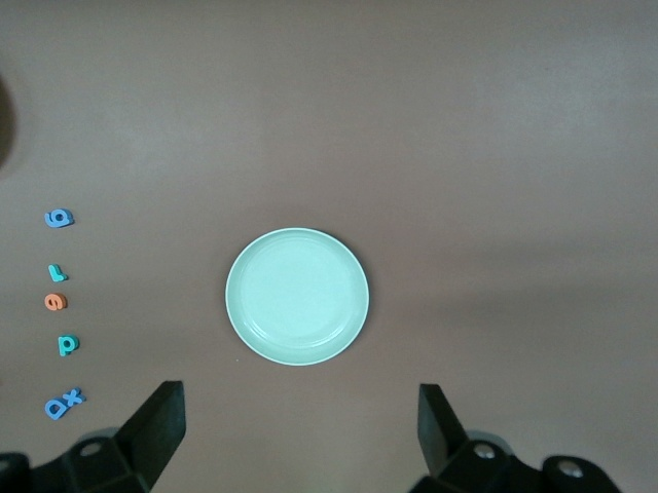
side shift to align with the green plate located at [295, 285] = 3.7 cm left
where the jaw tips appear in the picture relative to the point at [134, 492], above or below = above
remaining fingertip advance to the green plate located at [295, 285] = 40.3 cm
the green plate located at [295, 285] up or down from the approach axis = down
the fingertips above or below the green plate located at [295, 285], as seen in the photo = below
